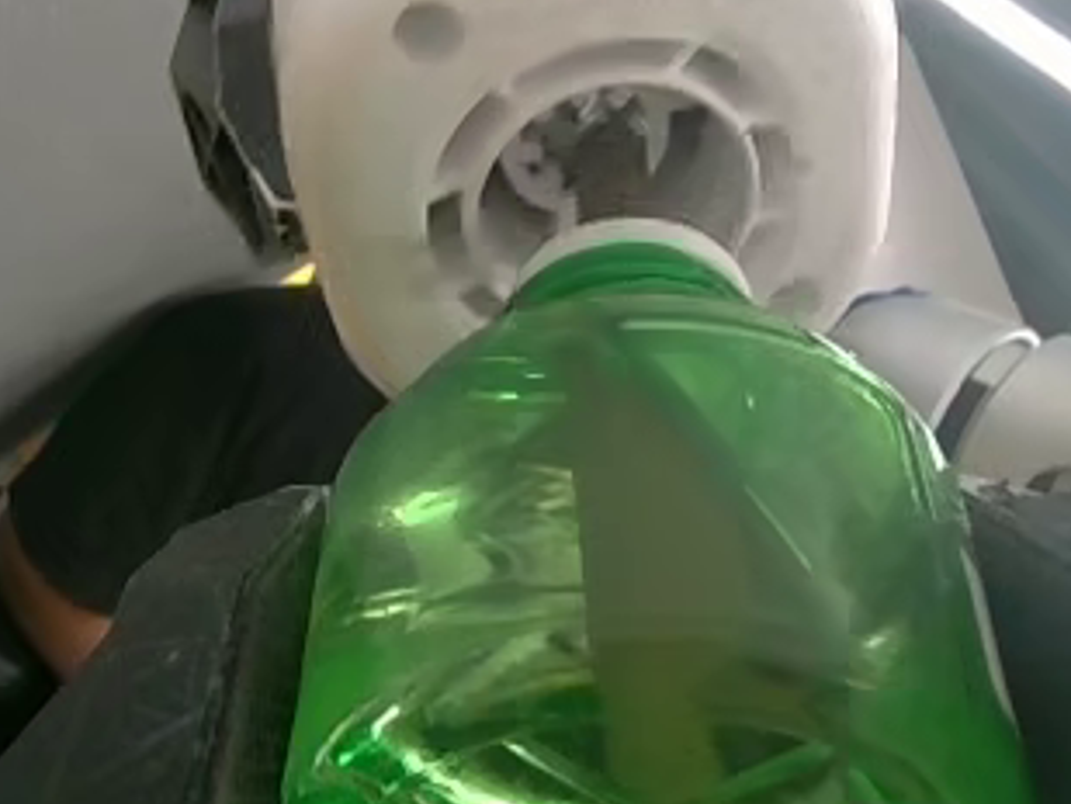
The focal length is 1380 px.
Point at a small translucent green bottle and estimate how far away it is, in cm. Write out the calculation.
Position in the image: (660, 743)
Opposite edges: (298, 713), (966, 557)
Apparent span = sqrt((966 - 298)**2 + (713 - 557)**2) = 686 px
True span ~ 3.9 cm
Distance = focal length * true span / apparent span = 1380 * 3.9 / 686 = 7.8 cm
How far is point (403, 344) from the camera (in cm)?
12.5
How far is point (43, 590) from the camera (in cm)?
89.1
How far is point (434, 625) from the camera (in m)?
0.075
